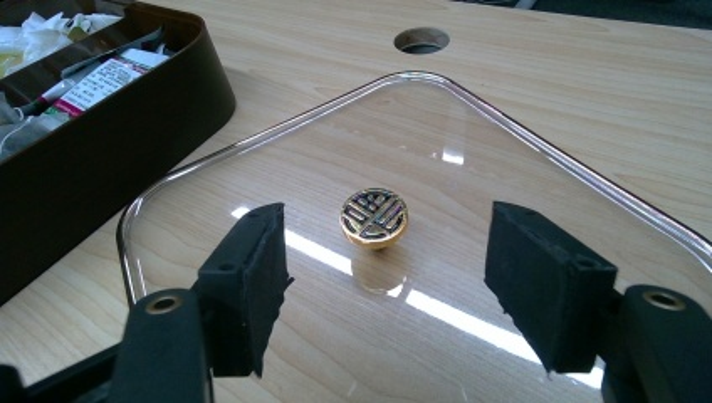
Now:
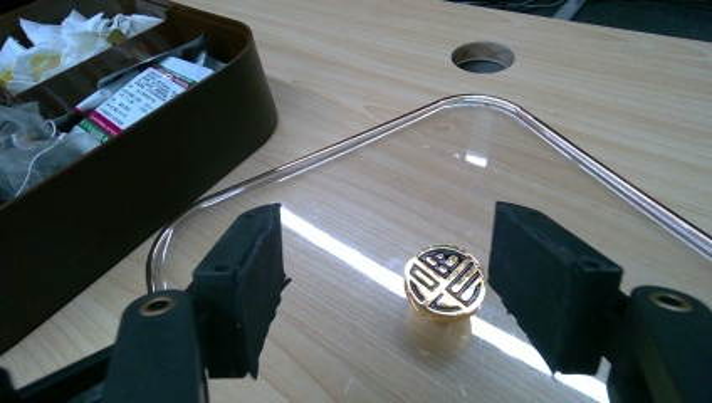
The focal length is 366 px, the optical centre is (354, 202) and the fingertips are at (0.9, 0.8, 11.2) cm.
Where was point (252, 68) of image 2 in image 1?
[207, 53]
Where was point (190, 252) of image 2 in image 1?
[157, 220]
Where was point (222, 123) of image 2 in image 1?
[181, 104]
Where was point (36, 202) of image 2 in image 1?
[6, 176]
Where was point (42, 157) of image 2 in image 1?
[11, 137]
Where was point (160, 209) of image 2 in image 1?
[128, 182]
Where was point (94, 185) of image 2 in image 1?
[63, 159]
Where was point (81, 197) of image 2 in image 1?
[51, 170]
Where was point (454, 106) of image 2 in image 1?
[394, 82]
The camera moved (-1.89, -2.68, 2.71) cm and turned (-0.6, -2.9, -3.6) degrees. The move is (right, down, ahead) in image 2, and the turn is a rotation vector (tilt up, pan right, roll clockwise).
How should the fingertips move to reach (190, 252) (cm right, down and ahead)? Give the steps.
Same point in image 1: (157, 220)
Lens distortion: small
Corrected for the turn = (157, 220) rotated by (0.6, 2.9, 3.6) degrees = (180, 204)
Shift in y = 204 − 252 = -48 px
Pixels from centre = 204 − 202 = 2 px
Depth = (focal length × move down − pixels from centre × move ahead) / shift = (366 × (-2.68) − 2 × 2.71) / (-48) = (-980.88 − 5.42) / (-48) = -986.3 / (-48) = 20.5 cm
Right of the camera = (x − centre x) × depth / focal length = (190 − 354) × 20.5 / 366 = -9.2 cm
Down from the camera = (y − centre y) × depth / focal length = (252 − 202) × 20.5 / 366 = 2.8 cm
From the fingertips = (right, down, depth) − fingertips = (-9.2, 2.8, 20.5) − (0.9, 0.8, 11.2) = (-10.1, 2.0, 9.3) cm
Would closing now pinch that exact spot? no
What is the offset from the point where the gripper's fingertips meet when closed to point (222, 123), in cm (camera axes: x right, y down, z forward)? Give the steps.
Same point in image 1: (181, 104)
Lens distortion: small
Corrected for the turn = (181, 104) rotated by (0.6, 2.9, 3.6) degrees = (209, 92)
Shift in y = 92 − 123 = -31 px
Pixels from centre = 92 − 202 = -110 px
Depth = (focal length × move down − pixels from centre × move ahead) / shift = (366 × (-2.68) − (-110) × 2.71) / (-31) = (-980.88 − (-298.1)) / (-31) = -682.78 / (-31) = 22.0 cm
Right of the camera = (x − centre x) × depth / focal length = (222 − 354) × 22.0 / 366 = -7.9 cm
Down from the camera = (y − centre y) × depth / focal length = (123 − 202) × 22.0 / 366 = -4.7 cm
From the fingertips = (right, down, depth) − fingertips = (-7.9, -4.7, 22.0) − (0.9, 0.8, 11.2) = (-8.8, -5.5, 10.8) cm
Would closing now pinch that exact spot? no
